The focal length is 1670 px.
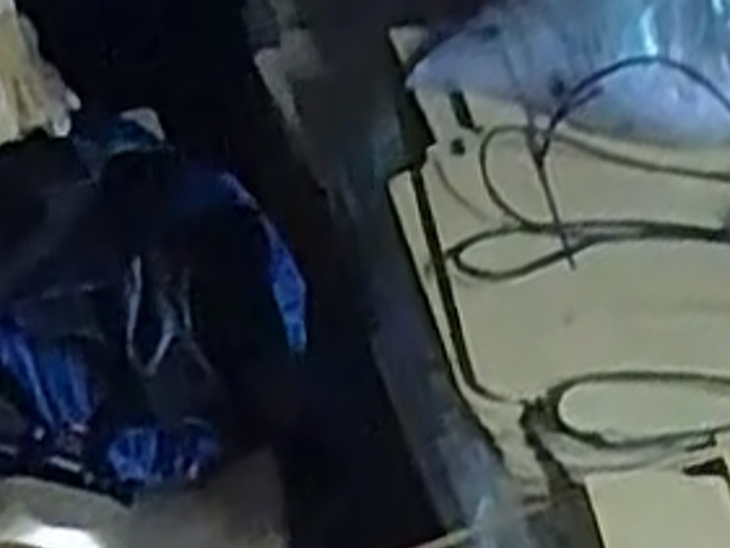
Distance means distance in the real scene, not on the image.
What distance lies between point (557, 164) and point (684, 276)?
70 millimetres

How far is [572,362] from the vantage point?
482 millimetres

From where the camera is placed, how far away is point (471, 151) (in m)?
0.567

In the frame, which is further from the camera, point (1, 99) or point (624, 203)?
point (624, 203)

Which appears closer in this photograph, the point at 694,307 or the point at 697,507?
the point at 697,507

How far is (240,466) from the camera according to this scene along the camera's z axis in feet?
1.974

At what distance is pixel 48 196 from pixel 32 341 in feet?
0.213

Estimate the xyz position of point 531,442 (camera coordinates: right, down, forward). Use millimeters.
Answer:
(46, 47, 467)

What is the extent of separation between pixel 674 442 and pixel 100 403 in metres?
0.213

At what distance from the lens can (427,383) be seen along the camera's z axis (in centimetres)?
50.8

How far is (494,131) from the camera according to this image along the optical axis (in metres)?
0.576

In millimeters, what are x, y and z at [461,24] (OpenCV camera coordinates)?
(36, -93, 624)

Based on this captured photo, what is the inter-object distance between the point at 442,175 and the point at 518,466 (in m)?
0.122

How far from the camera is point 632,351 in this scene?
1.597ft

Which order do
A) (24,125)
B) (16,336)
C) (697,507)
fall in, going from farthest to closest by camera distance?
(16,336) → (24,125) → (697,507)

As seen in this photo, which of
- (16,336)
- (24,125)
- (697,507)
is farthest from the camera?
(16,336)

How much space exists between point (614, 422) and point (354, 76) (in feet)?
0.870

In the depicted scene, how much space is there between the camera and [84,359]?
0.568m

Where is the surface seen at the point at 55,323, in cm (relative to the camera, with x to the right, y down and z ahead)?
(-10.3, 1.6, 55.4)

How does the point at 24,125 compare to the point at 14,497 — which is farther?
the point at 14,497

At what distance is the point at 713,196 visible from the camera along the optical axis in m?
0.552

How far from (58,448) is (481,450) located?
0.176 metres

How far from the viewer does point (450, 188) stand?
544 mm
